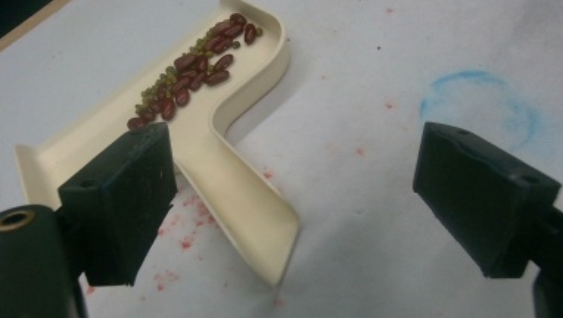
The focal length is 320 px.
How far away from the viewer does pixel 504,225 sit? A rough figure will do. 0.07 m
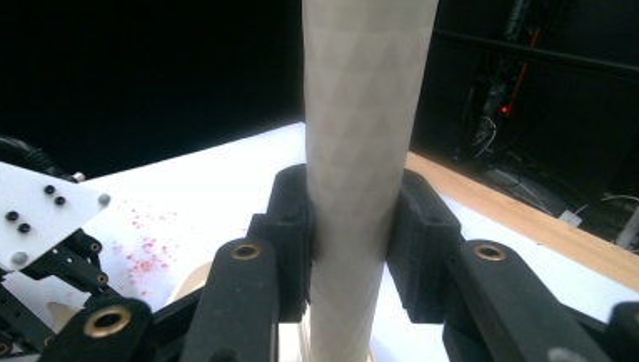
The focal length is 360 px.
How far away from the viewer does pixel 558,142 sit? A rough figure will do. 1.62 m
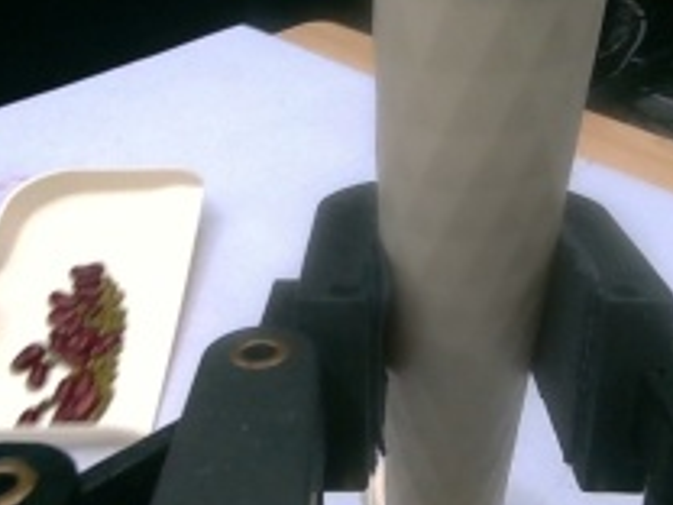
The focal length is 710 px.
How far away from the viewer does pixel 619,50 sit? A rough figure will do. 1.79 m
